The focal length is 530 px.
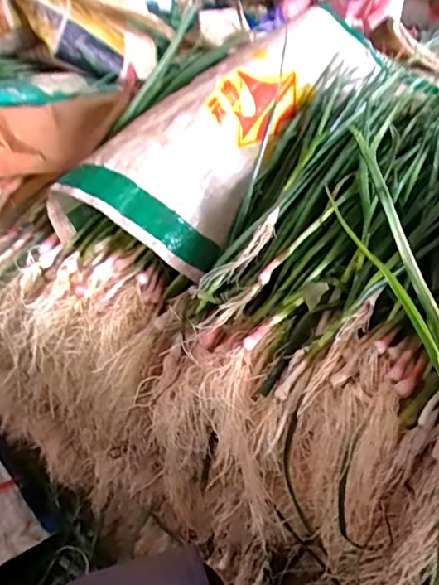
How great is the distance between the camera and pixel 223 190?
60.6cm

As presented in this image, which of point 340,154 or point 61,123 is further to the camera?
point 61,123

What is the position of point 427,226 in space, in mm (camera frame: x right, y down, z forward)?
(182, -58, 460)

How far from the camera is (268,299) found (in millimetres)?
482

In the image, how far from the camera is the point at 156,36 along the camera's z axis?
3.546 ft

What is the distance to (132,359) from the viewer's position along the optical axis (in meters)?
0.548

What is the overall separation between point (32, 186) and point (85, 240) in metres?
0.164

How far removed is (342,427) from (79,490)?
0.599m

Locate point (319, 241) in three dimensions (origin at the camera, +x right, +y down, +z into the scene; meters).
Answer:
(0.095, -0.048, 0.501)

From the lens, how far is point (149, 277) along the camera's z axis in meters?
0.596

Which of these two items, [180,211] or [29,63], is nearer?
[180,211]

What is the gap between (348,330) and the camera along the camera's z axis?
41.2cm

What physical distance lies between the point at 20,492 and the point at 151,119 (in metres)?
0.651

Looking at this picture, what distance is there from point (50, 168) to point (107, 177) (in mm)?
180

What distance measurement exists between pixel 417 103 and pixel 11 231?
1.766 feet

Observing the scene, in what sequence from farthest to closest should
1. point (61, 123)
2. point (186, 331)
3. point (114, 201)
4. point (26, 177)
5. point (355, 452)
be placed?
point (61, 123) > point (26, 177) > point (114, 201) > point (186, 331) > point (355, 452)

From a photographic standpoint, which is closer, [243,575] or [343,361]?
[343,361]

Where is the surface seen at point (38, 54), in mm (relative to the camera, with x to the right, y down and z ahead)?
(-323, -425, 957)

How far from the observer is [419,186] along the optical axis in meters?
0.508

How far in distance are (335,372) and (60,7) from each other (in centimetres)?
80.0

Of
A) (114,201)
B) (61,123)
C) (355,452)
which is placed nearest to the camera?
(355,452)

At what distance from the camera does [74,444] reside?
0.817m

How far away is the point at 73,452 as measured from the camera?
0.830 meters
